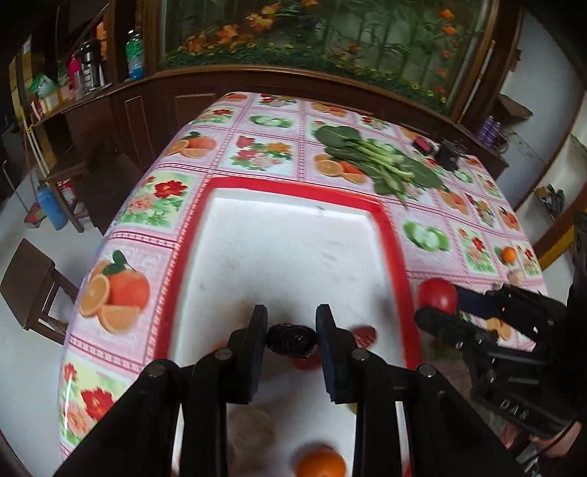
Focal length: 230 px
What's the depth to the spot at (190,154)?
0.282 m
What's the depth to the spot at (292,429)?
0.131 m
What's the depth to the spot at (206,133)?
0.320 m
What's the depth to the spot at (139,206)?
0.215 m
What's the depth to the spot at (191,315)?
0.171 m
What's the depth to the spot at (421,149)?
0.434 m
